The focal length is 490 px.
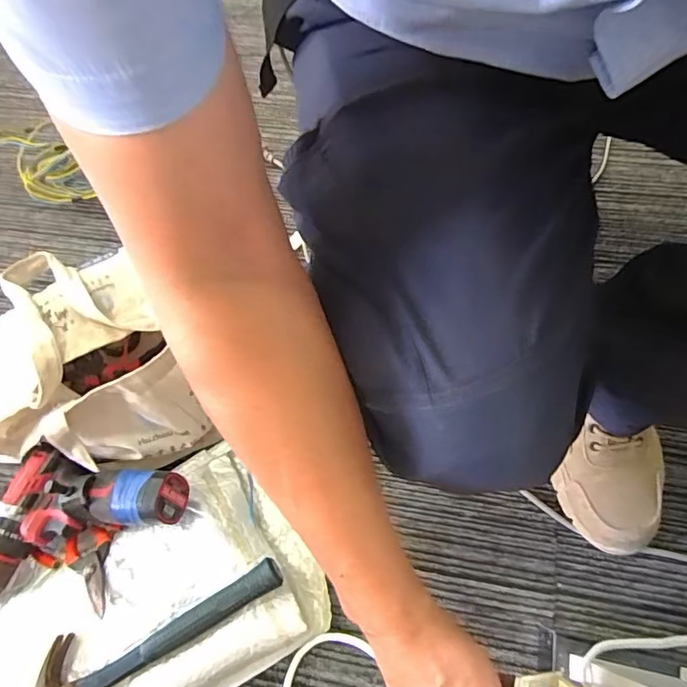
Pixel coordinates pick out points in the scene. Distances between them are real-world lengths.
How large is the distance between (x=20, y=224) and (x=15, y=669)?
2.053 feet

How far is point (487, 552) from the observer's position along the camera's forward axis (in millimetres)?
500

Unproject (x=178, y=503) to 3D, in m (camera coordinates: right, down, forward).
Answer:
(-0.166, 0.163, 0.497)

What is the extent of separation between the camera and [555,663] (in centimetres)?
39.6

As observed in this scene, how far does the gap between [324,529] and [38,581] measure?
0.42 m

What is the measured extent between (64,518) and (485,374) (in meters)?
0.46

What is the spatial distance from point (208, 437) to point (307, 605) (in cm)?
22.4

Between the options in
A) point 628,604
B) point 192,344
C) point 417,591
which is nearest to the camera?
point 192,344

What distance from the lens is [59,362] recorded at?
0.51 metres

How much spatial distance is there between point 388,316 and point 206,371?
0.331ft

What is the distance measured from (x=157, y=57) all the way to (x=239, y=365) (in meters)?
0.13

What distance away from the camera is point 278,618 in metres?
0.46

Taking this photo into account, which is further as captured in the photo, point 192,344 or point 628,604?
point 628,604

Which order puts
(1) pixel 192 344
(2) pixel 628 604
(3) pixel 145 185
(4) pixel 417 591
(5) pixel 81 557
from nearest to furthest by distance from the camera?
1. (3) pixel 145 185
2. (1) pixel 192 344
3. (4) pixel 417 591
4. (2) pixel 628 604
5. (5) pixel 81 557

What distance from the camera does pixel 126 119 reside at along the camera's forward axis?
0.641 feet

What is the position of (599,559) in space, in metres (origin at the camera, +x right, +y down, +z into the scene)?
(0.272, 0.229, 0.487)

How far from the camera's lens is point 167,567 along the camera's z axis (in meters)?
0.49

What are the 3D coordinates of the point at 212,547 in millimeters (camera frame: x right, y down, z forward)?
(-132, 208, 492)

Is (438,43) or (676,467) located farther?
(676,467)

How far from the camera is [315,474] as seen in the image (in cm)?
25.7

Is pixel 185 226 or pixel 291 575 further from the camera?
pixel 291 575

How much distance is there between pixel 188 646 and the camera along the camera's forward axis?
45.1 centimetres

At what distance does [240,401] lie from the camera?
0.835 ft
